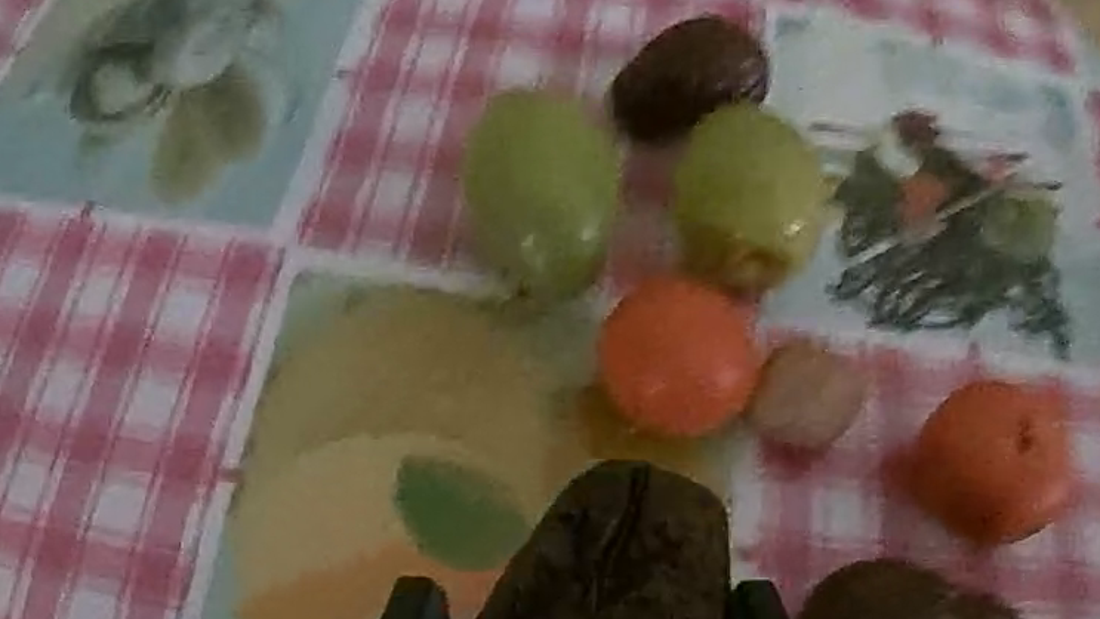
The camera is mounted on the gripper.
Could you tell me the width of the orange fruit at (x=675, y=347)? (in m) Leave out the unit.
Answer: 0.037
